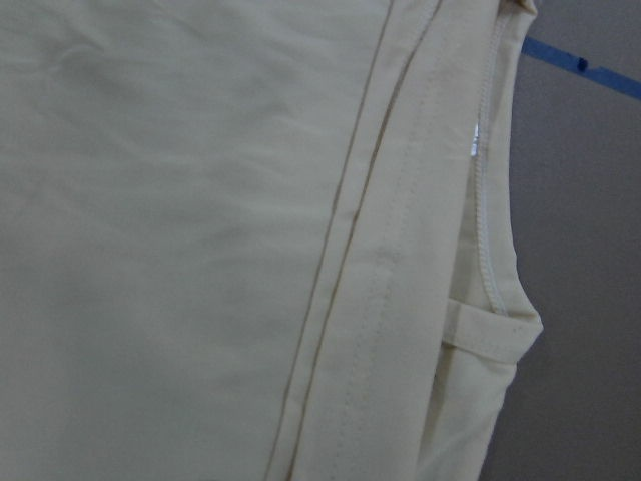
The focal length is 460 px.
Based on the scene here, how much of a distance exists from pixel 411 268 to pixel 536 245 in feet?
0.203

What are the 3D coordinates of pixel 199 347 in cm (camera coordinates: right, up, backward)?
(-4.5, -4.0, -16.9)

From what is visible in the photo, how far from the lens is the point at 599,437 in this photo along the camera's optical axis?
7.40 inches

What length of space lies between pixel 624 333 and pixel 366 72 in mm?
160

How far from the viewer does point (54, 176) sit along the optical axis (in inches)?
6.82

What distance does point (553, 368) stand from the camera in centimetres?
19.2

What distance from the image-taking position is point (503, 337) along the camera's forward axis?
0.182 m

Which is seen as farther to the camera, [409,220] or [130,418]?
[409,220]

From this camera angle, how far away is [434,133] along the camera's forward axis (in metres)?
0.200

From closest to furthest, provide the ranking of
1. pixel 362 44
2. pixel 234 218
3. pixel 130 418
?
pixel 130 418, pixel 234 218, pixel 362 44

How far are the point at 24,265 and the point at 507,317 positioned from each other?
0.595 feet

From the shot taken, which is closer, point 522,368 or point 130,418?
point 130,418

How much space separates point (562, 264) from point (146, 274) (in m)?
0.174

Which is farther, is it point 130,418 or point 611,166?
point 611,166

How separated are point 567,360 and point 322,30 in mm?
177

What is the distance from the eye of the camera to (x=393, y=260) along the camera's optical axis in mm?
186

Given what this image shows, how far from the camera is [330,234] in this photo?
18.6 centimetres

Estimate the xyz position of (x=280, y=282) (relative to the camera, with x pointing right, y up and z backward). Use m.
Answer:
(-0.016, -0.017, -0.180)

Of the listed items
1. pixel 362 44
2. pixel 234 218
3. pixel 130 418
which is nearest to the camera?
pixel 130 418

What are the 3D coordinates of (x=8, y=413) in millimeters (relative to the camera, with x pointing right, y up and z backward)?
(-104, -58, -153)

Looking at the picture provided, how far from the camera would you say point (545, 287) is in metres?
0.200

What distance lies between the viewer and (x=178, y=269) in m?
0.174

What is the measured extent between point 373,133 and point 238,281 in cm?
8.5
